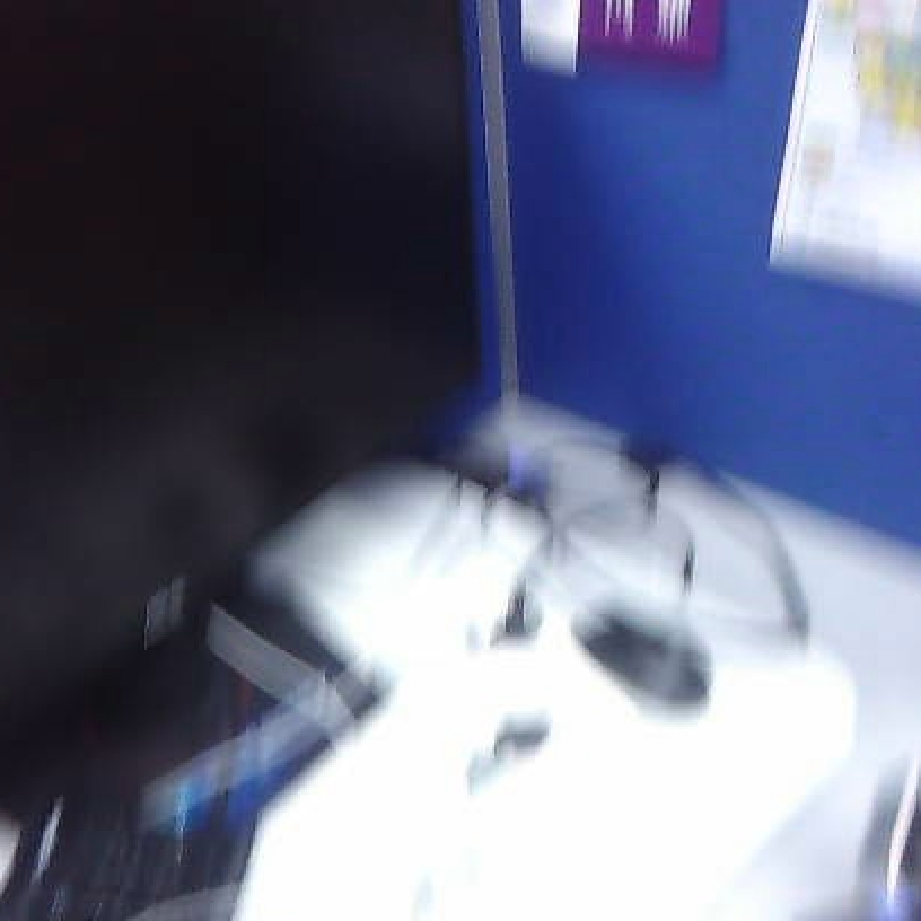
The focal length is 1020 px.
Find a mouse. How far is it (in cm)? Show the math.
Pixel: (660, 664)
Edges: (584, 646), (708, 677)
Size in pixels = √((708 − 584)² + (677 − 646)²) = 128 px
True size ≈ 8.6 cm
Distance from the camera = focal length × true size / size in pixels = 1020 × 8.6 / 128 = 68.5 cm
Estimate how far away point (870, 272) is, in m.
0.74
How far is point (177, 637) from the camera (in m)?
0.72
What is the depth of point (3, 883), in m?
0.63
